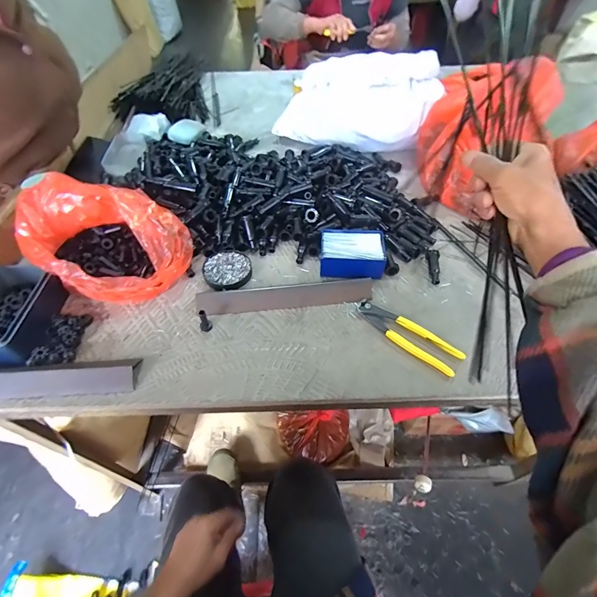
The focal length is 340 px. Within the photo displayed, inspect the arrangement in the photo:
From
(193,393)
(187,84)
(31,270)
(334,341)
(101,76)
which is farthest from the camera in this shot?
(187,84)

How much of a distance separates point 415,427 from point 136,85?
4.538 feet

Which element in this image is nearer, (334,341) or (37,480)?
(334,341)

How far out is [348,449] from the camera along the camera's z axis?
44.64 inches

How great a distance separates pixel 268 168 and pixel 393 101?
1.210 feet

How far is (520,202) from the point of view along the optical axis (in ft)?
0.991

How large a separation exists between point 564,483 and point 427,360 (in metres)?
0.235

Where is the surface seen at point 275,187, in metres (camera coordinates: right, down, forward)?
(-0.047, -0.224, 0.681)

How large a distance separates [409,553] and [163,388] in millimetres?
982

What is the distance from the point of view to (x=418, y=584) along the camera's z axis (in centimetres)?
95.8

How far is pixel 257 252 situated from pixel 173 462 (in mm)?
938

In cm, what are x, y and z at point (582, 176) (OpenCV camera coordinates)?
(53.5, -23.0, 64.0)

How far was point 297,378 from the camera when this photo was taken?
47.2 centimetres

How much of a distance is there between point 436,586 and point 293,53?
9.550ft

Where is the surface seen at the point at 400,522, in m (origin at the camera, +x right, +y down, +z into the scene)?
(0.309, 0.677, 1.023)

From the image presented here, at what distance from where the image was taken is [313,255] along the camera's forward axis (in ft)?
2.046

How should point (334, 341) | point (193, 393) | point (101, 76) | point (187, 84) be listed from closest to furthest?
point (193, 393) → point (334, 341) → point (101, 76) → point (187, 84)

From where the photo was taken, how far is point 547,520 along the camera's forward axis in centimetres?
26.9

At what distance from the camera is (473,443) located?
1.159 meters

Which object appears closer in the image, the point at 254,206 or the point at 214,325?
the point at 214,325

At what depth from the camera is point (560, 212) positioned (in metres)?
0.286

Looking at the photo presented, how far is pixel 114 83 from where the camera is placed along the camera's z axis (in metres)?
0.918

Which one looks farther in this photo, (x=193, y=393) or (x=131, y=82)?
(x=131, y=82)
